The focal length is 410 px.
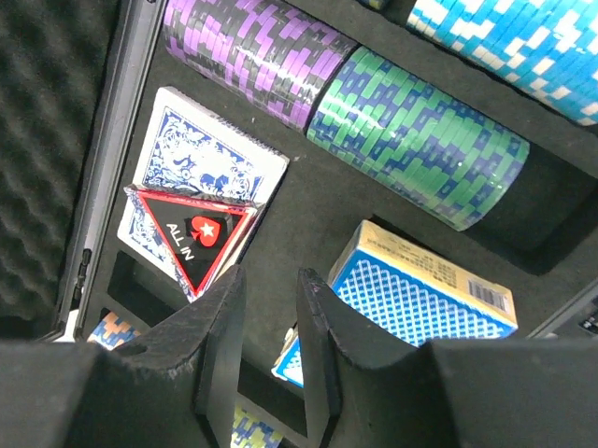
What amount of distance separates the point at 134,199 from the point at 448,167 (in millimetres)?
140

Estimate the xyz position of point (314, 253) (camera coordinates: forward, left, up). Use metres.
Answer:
(0.186, -0.007, -0.013)

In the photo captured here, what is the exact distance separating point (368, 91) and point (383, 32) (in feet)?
0.078

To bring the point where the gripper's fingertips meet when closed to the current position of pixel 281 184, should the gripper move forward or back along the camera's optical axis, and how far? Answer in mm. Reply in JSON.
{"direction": "forward", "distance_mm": 29}

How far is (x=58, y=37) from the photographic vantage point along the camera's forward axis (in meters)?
0.174

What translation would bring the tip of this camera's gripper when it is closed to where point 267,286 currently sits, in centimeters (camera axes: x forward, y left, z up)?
(5.2, 0.5, -1.3)

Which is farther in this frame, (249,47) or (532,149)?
(532,149)

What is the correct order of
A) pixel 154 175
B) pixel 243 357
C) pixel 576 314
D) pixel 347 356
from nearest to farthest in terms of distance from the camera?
pixel 347 356 → pixel 576 314 → pixel 154 175 → pixel 243 357

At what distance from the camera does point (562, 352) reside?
3.4cm

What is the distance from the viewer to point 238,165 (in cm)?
17.4

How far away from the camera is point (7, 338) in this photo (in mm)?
262

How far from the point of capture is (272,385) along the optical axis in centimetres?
25.3

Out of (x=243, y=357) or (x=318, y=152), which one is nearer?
(x=318, y=152)

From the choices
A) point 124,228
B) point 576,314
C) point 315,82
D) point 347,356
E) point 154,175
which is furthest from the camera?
point 124,228

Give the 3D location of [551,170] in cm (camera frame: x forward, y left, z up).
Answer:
(16.3, -9.9, 2.1)

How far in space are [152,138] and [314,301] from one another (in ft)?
0.401

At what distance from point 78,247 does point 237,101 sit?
14.0 centimetres

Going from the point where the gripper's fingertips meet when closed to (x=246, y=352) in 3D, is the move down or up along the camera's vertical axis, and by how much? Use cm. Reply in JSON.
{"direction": "down", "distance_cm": 6.2}

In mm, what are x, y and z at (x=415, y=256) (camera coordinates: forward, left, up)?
(158, -44, -12)

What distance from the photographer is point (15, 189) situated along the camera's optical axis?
0.213m

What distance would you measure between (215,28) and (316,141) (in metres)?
0.055

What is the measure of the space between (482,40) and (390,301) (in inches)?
3.69

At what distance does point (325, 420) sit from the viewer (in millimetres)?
70

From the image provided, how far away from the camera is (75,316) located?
10.55 inches

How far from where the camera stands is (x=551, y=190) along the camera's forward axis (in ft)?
0.545

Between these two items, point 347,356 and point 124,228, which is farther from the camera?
point 124,228

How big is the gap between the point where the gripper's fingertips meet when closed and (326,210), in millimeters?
42
